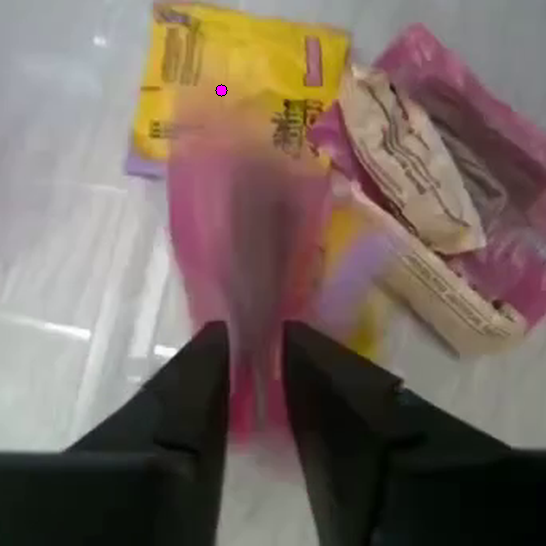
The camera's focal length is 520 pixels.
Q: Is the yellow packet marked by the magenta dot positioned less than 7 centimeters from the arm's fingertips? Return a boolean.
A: false
